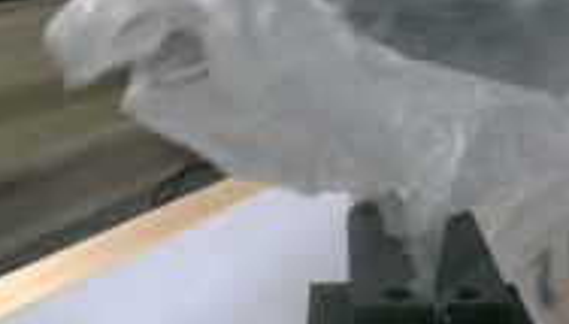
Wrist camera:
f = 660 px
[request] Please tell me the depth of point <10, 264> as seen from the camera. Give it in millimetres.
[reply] 1713
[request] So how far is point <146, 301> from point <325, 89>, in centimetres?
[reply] 36.6
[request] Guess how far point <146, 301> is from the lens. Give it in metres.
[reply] 0.454
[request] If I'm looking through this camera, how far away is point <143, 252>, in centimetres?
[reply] 50.2
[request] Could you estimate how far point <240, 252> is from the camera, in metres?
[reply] 0.506
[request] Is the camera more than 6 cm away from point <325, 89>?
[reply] yes
